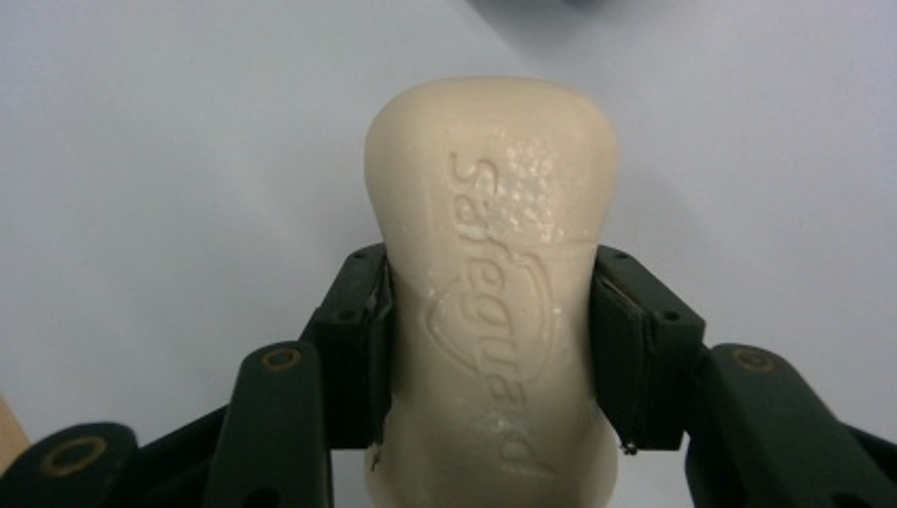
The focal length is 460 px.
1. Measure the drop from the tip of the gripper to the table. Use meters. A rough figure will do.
I'd estimate 0.07 m.
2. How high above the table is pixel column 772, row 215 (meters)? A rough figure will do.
It's 0.00 m up.
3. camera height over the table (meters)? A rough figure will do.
The camera is at 0.18 m.
